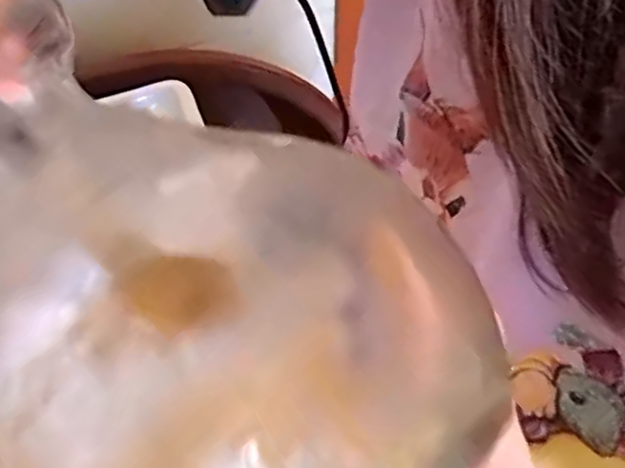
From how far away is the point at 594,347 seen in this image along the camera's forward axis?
0.235 metres

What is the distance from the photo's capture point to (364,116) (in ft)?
1.037

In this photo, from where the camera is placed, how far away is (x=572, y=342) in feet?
0.794

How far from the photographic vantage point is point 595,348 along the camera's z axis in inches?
9.26

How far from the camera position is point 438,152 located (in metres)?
0.260

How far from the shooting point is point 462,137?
0.809 feet
